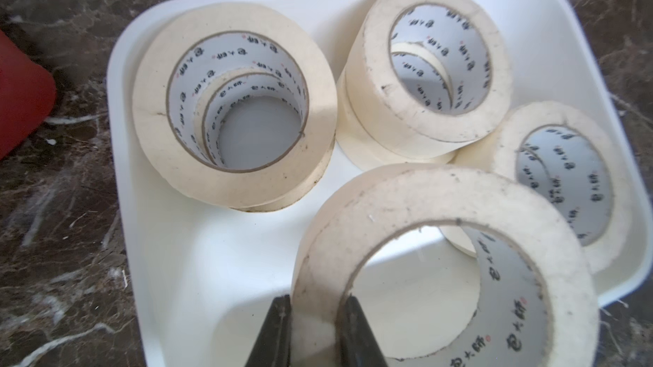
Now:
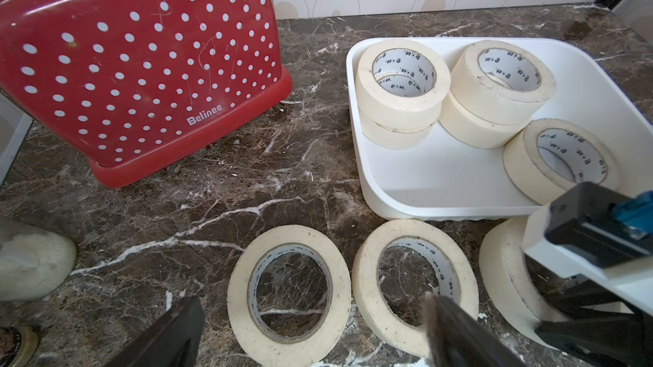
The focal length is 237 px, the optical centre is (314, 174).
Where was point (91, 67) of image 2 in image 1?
out of view
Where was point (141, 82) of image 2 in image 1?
out of view
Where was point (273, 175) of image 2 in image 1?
[46, 292]
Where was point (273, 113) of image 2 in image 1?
[34, 154]
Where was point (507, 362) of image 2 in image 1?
on the gripper
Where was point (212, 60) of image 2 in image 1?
out of view
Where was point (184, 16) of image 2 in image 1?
out of view
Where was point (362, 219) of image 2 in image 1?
hidden
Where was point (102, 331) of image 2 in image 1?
out of view
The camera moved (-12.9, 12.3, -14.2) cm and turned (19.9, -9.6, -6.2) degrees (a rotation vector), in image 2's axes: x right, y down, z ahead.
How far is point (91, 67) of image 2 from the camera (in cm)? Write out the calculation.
In image 1: out of view, so can't triangulate
Depth by eye ≈ 19.3 cm
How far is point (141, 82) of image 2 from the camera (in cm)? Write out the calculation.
In image 1: out of view, so can't triangulate
Depth by eye ≈ 22.2 cm
